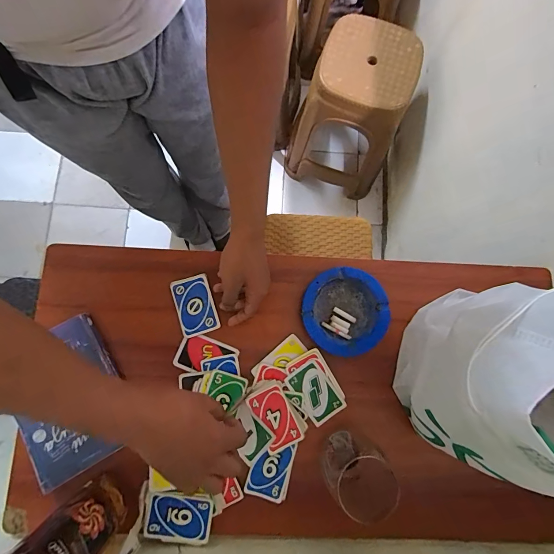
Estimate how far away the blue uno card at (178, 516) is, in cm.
43.4
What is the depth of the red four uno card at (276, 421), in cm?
46.6
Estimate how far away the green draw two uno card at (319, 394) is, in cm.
48.0
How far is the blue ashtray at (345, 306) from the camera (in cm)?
49.2
